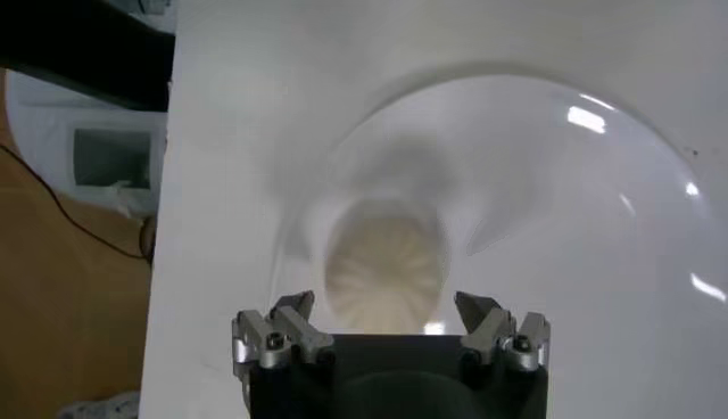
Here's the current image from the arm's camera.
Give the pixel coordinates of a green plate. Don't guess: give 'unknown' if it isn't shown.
unknown
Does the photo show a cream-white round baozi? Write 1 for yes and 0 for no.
1
